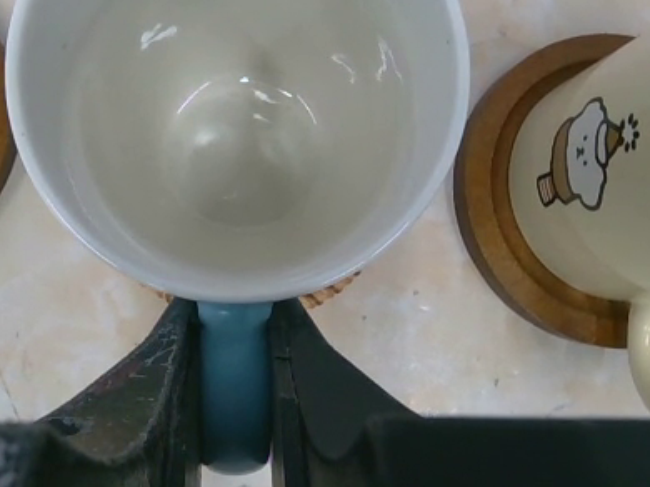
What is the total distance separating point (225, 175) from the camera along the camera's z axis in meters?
0.167

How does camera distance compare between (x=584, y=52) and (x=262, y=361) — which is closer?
(x=262, y=361)

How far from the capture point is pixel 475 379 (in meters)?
0.231

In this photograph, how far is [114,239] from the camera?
0.369ft

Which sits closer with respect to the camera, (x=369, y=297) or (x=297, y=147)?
(x=297, y=147)

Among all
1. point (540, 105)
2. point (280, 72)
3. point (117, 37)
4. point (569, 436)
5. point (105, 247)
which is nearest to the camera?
point (569, 436)

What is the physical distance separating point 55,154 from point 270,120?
0.214 ft

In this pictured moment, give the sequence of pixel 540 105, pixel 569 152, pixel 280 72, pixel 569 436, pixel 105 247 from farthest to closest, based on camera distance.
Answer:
pixel 540 105 → pixel 569 152 → pixel 280 72 → pixel 105 247 → pixel 569 436

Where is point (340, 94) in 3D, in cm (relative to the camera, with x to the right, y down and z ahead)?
(0.4, -3.5, 15.4)

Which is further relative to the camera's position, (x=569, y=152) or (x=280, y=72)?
(x=569, y=152)

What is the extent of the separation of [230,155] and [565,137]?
96mm

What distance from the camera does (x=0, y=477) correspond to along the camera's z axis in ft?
0.102

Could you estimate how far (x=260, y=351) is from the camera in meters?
0.119

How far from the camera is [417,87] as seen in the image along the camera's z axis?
0.432 feet

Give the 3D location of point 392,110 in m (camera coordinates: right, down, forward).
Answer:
(0.014, -0.028, 0.140)

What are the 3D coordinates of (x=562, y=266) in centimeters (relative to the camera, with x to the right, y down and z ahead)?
(7.6, 0.7, 21.8)

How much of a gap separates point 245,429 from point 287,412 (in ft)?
0.116

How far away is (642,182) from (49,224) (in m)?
0.174

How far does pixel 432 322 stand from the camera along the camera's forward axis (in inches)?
9.06

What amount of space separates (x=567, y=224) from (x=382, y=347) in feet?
0.235

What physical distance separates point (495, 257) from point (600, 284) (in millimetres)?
32

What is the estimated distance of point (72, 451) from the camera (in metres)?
0.040

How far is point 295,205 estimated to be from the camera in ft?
0.545
